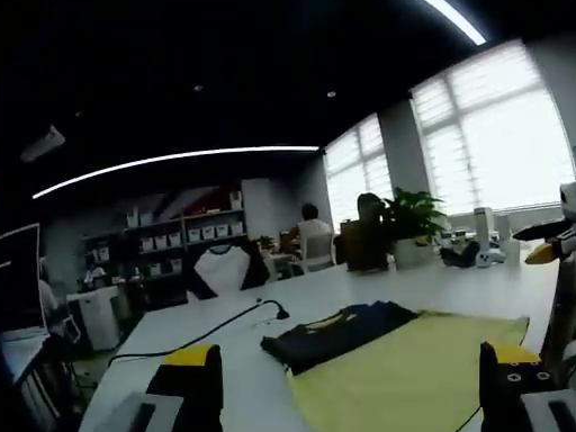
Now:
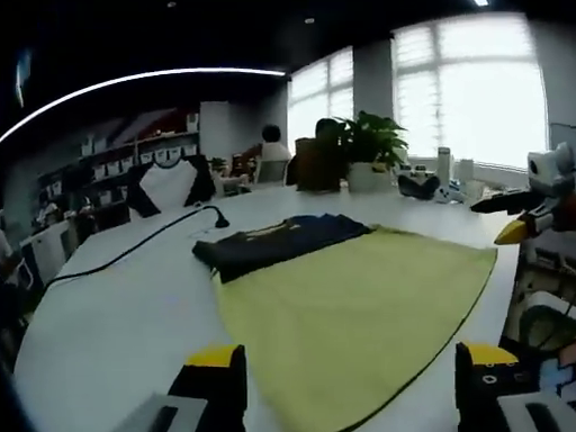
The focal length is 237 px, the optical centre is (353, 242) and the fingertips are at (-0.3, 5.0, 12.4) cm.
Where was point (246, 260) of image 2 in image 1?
[312, 355]
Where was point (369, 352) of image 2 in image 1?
[414, 424]
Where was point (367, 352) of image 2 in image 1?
[412, 424]
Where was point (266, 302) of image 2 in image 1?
[331, 390]
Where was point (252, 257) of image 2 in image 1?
[316, 351]
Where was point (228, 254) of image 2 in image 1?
[295, 350]
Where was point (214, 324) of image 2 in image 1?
[291, 413]
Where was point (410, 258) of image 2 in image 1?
[452, 338]
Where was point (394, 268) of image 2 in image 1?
[437, 352]
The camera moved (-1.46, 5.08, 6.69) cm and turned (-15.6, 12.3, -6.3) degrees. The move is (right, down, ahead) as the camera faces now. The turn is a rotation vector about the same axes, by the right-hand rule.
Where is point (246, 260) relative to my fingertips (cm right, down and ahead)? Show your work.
Same point in image 1: (312, 355)
Lens distortion: too large to triangulate
Estimated depth ≈ 30.6 cm
Right of the camera ≈ -14.8 cm
Down from the camera ≈ 2.6 cm
From the fingertips = (right, down, depth) - fingertips = (-14.8, 2.6, 30.6) - (-0.3, 5.0, 12.4) = (-14.5, -2.4, 18.2) cm
If I closed now, would that point be between the fingertips? no
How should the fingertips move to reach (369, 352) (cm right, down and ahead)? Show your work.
Same point in image 1: (414, 424)
Lens distortion: too large to triangulate
Estimated depth ≈ 17.4 cm
Right of the camera ≈ 1.3 cm
Down from the camera ≈ 8.8 cm
From the fingertips = (right, down, depth) - fingertips = (1.3, 8.8, 17.4) - (-0.3, 5.0, 12.4) = (1.6, 3.8, 5.0) cm
If I closed now, would that point be between the fingertips? no
